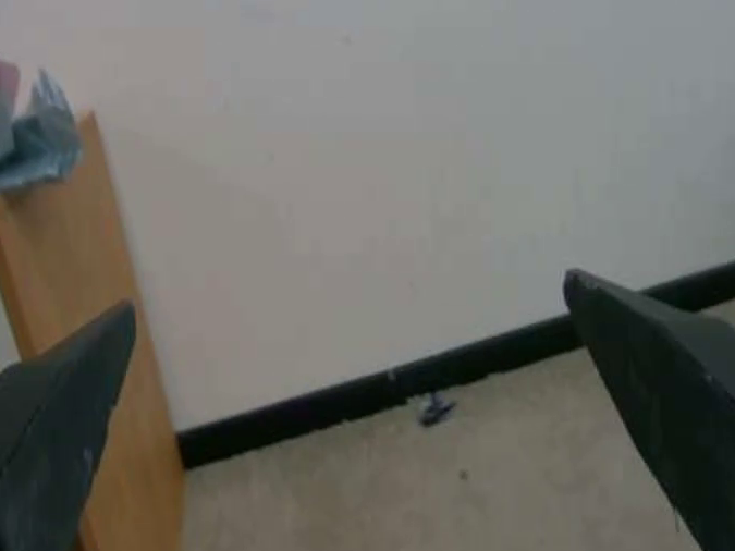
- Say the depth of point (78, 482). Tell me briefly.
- Estimated at 9.4 cm.
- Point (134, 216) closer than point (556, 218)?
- yes
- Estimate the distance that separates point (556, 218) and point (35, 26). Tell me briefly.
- Estimated: 82.1 cm.
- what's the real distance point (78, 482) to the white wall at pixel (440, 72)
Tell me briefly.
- About 76.2 cm.
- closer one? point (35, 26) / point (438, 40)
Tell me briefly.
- Should be point (35, 26).
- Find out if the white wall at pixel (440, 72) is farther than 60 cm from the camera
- yes
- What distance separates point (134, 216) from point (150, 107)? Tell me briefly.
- Roughly 12.4 cm in a straight line.
